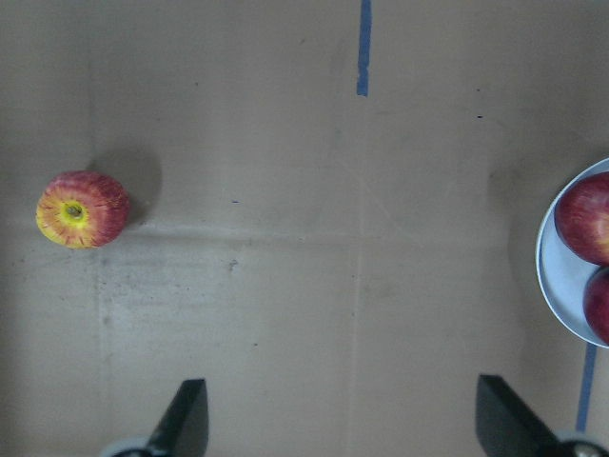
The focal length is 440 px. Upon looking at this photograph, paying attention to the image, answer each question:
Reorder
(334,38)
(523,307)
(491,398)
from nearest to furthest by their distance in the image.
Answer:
(491,398) < (334,38) < (523,307)

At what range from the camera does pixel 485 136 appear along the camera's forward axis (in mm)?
406

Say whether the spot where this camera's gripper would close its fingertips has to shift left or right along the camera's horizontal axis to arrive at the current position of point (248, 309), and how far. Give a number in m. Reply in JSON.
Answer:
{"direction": "left", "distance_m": 0.071}

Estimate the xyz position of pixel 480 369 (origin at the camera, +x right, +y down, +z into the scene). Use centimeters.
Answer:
(16.8, 14.3, 43.5)

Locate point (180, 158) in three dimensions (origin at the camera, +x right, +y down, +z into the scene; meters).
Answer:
(-0.122, -0.063, 0.414)

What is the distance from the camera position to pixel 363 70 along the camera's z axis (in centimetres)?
40.1

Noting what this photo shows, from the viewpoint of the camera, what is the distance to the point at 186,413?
122mm

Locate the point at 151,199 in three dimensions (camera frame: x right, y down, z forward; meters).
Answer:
(-0.151, -0.025, 0.420)

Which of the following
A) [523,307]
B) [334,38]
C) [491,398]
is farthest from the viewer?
[523,307]

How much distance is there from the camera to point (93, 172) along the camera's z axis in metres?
0.381

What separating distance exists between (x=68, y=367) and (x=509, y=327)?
442 millimetres

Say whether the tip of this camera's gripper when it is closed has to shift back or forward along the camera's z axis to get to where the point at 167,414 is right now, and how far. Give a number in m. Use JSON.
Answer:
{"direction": "back", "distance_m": 0.038}

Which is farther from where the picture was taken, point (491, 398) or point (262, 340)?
point (262, 340)

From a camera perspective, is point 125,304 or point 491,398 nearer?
point 491,398

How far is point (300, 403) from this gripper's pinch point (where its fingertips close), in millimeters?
308

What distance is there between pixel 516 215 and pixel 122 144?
1.238 ft

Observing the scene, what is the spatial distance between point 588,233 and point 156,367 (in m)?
0.412

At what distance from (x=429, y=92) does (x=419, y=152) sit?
0.180ft

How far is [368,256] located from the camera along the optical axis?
0.423 meters

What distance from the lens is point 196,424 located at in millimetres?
132

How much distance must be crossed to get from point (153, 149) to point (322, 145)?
15.8 cm

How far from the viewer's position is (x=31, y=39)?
0.401 metres

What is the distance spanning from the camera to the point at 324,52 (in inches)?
15.73

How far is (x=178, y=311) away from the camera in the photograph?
43.3cm

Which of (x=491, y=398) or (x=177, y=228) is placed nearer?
(x=491, y=398)

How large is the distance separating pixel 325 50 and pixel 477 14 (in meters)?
0.139

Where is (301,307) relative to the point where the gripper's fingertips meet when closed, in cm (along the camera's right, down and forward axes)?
(-2.0, 2.0, 27.1)
